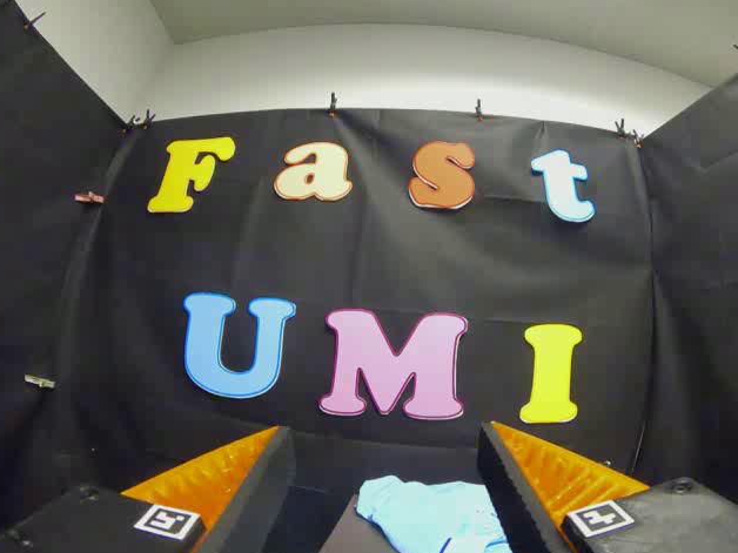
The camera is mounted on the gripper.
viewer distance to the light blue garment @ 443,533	370mm
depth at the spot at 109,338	949mm
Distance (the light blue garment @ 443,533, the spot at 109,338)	1049mm
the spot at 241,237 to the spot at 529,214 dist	816mm
